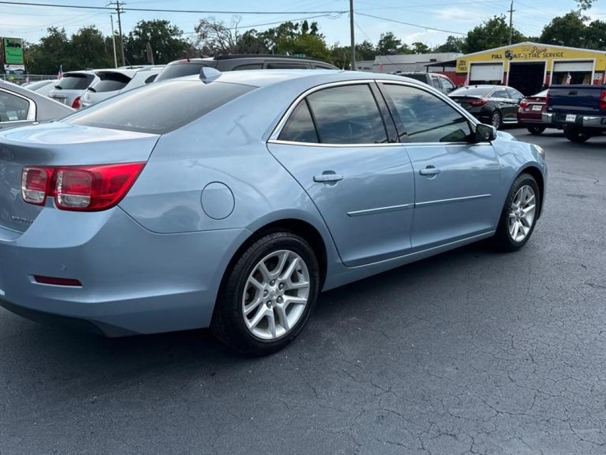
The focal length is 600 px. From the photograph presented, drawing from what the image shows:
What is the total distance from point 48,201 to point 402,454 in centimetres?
199

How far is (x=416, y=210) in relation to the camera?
13.8 ft

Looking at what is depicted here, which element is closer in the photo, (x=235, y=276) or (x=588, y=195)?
(x=235, y=276)

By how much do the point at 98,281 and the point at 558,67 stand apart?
46765 mm

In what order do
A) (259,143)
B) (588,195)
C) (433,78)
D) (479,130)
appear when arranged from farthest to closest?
(433,78) → (588,195) → (479,130) → (259,143)

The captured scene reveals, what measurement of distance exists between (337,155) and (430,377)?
1403 millimetres

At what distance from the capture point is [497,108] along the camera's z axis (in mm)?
18001

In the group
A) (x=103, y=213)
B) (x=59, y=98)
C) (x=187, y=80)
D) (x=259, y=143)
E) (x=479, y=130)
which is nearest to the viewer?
(x=103, y=213)

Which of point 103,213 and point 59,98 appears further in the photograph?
point 59,98

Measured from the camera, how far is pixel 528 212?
556cm

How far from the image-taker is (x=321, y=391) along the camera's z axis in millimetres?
3141

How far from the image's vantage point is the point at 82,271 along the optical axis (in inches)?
108

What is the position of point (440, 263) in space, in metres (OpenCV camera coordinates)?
(1.18, 0.31, 5.17)

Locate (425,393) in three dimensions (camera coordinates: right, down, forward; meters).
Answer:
(0.63, 0.85, 3.12)

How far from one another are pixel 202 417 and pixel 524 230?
12.3 ft

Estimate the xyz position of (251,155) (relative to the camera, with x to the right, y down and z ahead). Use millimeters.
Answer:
(-280, -388, 3251)

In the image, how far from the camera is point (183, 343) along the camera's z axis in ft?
12.1

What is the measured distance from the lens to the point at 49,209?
2836 mm

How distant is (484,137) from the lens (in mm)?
4788

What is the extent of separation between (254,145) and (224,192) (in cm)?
38

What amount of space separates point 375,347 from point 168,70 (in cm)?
747

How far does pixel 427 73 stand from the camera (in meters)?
20.8
